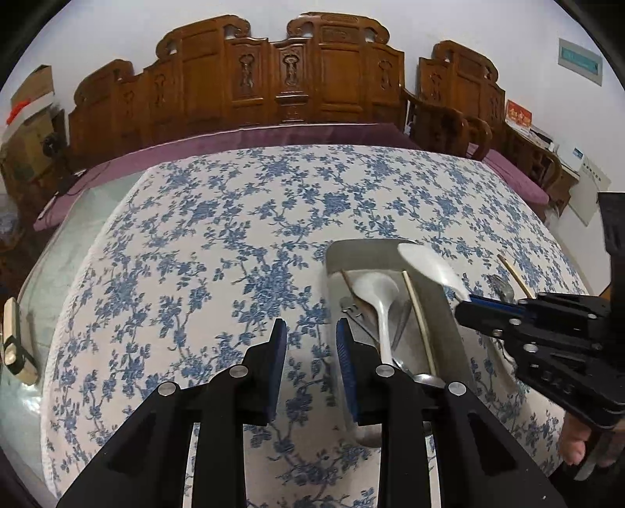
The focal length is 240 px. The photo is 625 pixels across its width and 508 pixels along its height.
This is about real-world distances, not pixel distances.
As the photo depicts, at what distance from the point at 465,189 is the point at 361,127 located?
73.7cm

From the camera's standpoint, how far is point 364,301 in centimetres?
27.4

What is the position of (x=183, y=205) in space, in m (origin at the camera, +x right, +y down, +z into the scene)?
(-0.246, -0.115, 0.401)

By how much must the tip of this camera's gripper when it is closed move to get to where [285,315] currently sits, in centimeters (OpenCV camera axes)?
(-2.9, 2.1, 13.3)

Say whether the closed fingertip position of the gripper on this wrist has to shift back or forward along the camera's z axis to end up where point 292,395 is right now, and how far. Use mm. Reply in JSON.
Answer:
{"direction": "forward", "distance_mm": 76}

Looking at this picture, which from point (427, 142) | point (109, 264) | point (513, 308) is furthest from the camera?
point (427, 142)

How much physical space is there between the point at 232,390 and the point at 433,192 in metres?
0.514

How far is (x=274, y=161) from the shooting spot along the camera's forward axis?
509mm

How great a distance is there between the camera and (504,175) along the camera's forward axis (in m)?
0.787

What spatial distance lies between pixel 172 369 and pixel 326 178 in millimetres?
419

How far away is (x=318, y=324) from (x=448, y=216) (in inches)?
12.87

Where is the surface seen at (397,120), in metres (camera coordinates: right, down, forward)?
(0.463, -0.784, 1.065)

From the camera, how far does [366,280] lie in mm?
269

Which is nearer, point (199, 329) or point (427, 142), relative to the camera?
point (199, 329)

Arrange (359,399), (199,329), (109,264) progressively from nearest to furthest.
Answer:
(359,399)
(199,329)
(109,264)

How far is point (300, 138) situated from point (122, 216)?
752mm

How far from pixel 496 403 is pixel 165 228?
552 mm

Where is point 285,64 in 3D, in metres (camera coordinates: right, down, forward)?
(-0.131, -0.995, 0.870)

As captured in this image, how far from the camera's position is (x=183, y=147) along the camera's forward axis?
906 mm

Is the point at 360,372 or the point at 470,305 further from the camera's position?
the point at 470,305

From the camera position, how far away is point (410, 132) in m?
0.972

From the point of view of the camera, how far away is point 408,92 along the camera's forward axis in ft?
3.024

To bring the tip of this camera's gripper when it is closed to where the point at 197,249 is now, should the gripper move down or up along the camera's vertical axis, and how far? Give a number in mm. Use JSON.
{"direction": "up", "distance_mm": 58}

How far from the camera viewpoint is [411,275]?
11.52 inches

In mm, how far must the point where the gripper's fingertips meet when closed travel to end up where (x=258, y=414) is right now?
66

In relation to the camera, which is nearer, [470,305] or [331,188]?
[470,305]

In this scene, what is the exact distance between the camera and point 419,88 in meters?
0.975
